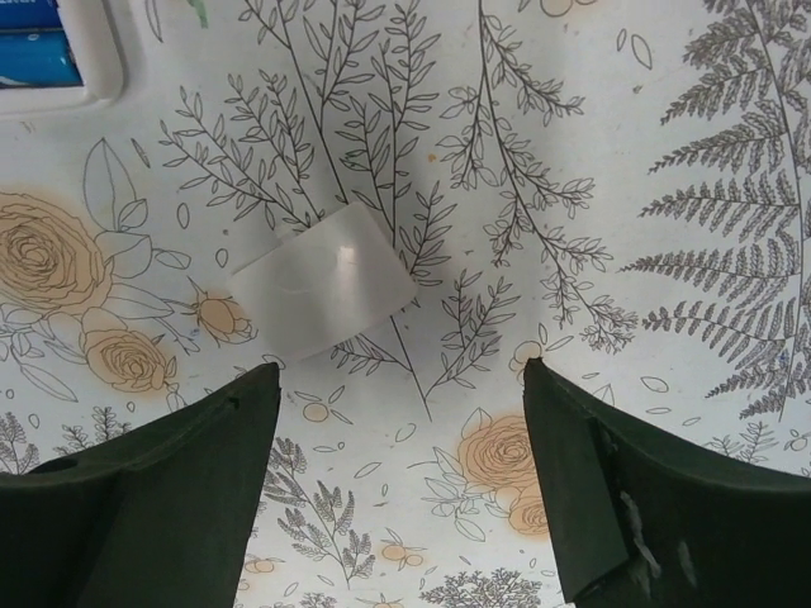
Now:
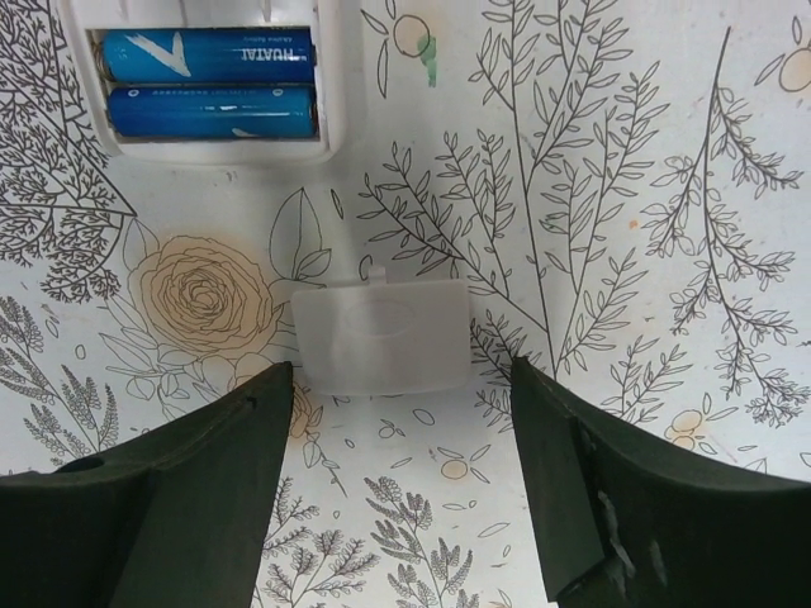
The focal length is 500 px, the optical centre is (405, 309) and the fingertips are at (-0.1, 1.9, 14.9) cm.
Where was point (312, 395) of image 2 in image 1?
[162, 346]
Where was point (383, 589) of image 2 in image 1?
[276, 534]
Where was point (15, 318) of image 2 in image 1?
out of view
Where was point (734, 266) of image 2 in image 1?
[539, 195]
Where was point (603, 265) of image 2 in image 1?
[412, 200]
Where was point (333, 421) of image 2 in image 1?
[189, 371]
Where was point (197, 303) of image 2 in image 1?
[28, 260]
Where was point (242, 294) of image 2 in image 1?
[70, 249]
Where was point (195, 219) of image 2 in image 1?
[5, 175]
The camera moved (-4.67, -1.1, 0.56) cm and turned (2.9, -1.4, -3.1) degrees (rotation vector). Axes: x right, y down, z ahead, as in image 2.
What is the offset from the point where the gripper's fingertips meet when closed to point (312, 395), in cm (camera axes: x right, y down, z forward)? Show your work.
In image 1: (162, 346)
Lens distortion: small
Corrected for the turn = (162, 346) rotated by (-2.9, 1.4, 3.1) degrees = (174, 358)
Parallax in x = 174 − 312 = -138 px
Pixels from centre = 174 − 405 = -231 px
Depth = (focal length × move right − pixels from centre × move ahead) ÷ parallax = (500 × (-4.67) − (-231) × 0.56) ÷ (-138) = (-2335 − (-129.36)) ÷ (-138) = -2205.64 ÷ (-138) = 16.0 cm
Right of the camera = (x − centre x) × depth ÷ focal length = (312 − 405) × 16.0 ÷ 500 = -3.0 cm
Down from the camera = (y − centre y) × depth ÷ focal length = (395 − 309) × 16.0 ÷ 500 = 2.8 cm
Offset = (right, down, depth) − fingertips = (-3.0, 2.8, 16.0) − (-0.1, 1.9, 14.9) = (-2.9, 0.9, 1.1) cm
Between the fingers? maybe
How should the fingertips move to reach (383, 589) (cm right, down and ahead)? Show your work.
In image 1: (276, 534)
Lens distortion: small
Corrected for the turn = (276, 534) rotated by (-2.9, 1.4, 3.1) degrees = (273, 556)
Parallax in x = 273 − 383 = -110 px
Pixels from centre = 273 − 405 = -132 px
Depth = (focal length × move right − pixels from centre × move ahead) ÷ parallax = (500 × (-4.67) − (-132) × 0.56) ÷ (-110) = (-2335 − (-73.92)) ÷ (-110) = -2261.08 ÷ (-110) = 20.6 cm
Right of the camera ≈ -0.9 cm
Down from the camera ≈ 11.7 cm
Offset = (right, down, depth) − fingertips = (-0.9, 11.7, 20.6) − (-0.1, 1.9, 14.9) = (-0.8, 9.8, 5.7) cm
Between the fingers? no
